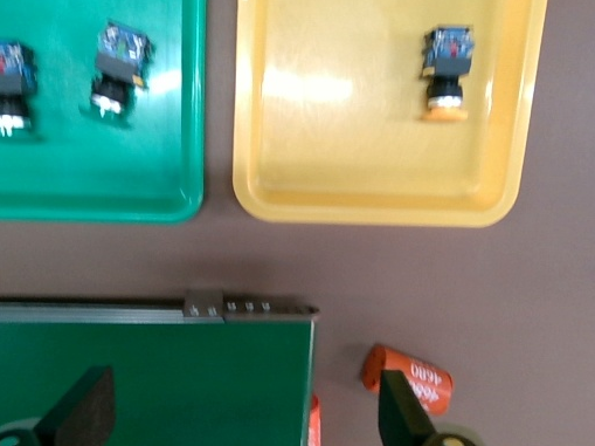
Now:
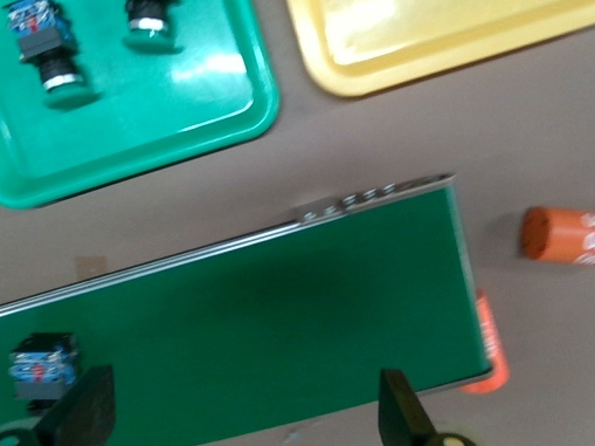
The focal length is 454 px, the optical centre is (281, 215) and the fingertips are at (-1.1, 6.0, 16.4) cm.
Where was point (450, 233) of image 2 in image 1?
[303, 357]
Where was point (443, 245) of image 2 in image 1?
[295, 366]
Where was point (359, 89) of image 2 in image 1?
[268, 217]
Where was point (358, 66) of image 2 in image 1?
[275, 194]
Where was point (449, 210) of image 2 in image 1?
[306, 341]
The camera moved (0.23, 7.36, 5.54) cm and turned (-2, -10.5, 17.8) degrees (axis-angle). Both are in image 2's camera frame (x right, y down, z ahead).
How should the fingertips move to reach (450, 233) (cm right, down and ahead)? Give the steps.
Same point in image 1: (303, 357)
Lens distortion: small
Corrected for the turn = (303, 357) rotated by (2, 10.5, -17.8) degrees = (428, 318)
Parallax in y = 318 - 233 = 85 px
Pixels from centre = 318 - 215 = 103 px
Depth = (focal length * move down - pixels from centre * move ahead) / parallax = (454 * 7.36 - 103 * 5.54) / 85 = (3341.44 - 570.62) / 85 = 2770.82 / 85 = 32.6 cm
Right of the camera = (x - centre x) * depth / focal length = (450 - 281) * 32.6 / 454 = 12.1 cm
Down from the camera = (y - centre y) * depth / focal length = (233 - 215) * 32.6 / 454 = 1.3 cm
From the fingertips = (right, down, depth) - fingertips = (12.1, 1.3, 32.6) - (-1.1, 6.0, 16.4) = (13.2, -4.7, 16.2) cm
Between the fingers? no
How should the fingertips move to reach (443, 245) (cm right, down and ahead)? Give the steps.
Same point in image 1: (295, 366)
Lens distortion: small
Corrected for the turn = (295, 366) rotated by (2, 10.5, -17.8) degrees = (422, 329)
Parallax in y = 329 - 245 = 84 px
Pixels from centre = 329 - 215 = 114 px
Depth = (focal length * move down - pixels from centre * move ahead) / parallax = (454 * 7.36 - 114 * 5.54) / 84 = (3341.44 - 631.56) / 84 = 2709.88 / 84 = 32.3 cm
Right of the camera = (x - centre x) * depth / focal length = (443 - 281) * 32.3 / 454 = 11.5 cm
Down from the camera = (y - centre y) * depth / focal length = (245 - 215) * 32.3 / 454 = 2.1 cm
From the fingertips = (right, down, depth) - fingertips = (11.5, 2.1, 32.3) - (-1.1, 6.0, 16.4) = (12.6, -3.9, 15.9) cm
Between the fingers? no
